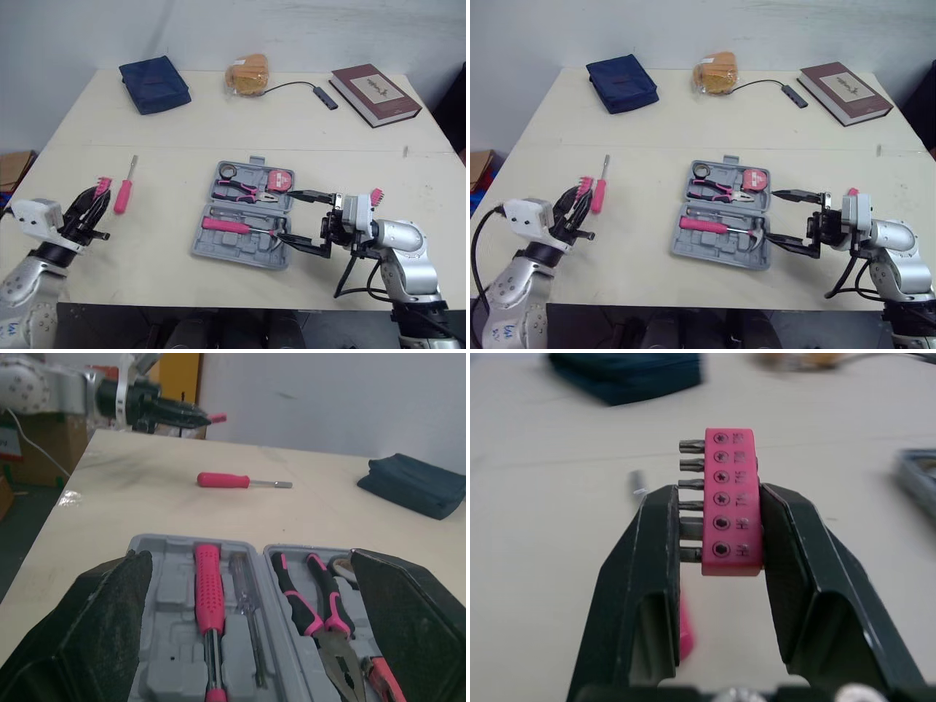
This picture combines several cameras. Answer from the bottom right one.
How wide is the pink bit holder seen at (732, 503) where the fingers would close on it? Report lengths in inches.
0.6in
